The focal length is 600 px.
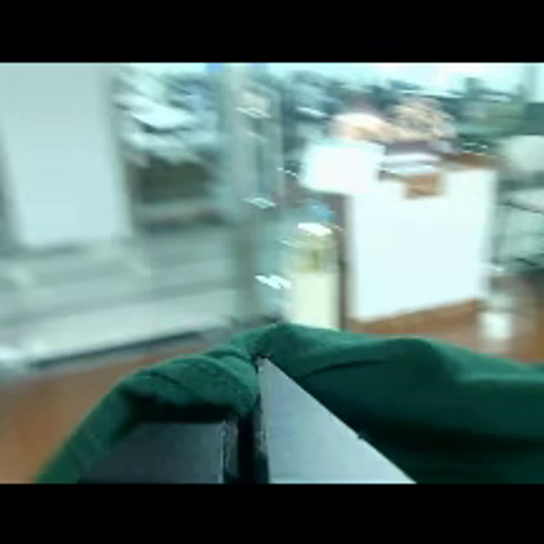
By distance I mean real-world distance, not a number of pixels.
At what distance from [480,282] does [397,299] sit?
0.506m

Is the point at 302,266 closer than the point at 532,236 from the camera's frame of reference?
Yes

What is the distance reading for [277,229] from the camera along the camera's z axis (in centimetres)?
260.4

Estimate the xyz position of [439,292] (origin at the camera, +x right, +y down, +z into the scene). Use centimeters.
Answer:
(80.2, 9.6, 290.7)

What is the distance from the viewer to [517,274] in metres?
3.340

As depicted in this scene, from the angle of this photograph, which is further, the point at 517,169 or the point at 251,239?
the point at 517,169

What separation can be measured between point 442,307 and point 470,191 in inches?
22.14

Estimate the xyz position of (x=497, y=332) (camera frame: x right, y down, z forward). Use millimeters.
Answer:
(997, 267, 2692)

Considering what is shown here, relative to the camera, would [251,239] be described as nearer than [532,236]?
Yes

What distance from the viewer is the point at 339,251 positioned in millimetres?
2631

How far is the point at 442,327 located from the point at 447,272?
293 millimetres

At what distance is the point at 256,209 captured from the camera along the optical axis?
2555 mm

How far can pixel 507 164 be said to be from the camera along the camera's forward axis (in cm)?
312.6

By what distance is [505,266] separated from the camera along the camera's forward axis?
328.5 centimetres

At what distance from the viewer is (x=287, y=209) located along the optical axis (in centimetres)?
259.1

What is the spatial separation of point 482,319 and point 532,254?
71.2 cm

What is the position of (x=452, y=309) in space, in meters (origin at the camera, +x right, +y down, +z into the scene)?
(0.882, 0.185, 2.974)

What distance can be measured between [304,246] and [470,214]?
0.887 metres

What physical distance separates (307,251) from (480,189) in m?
0.958

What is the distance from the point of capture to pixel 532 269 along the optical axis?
3330 millimetres

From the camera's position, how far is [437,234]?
9.279 ft
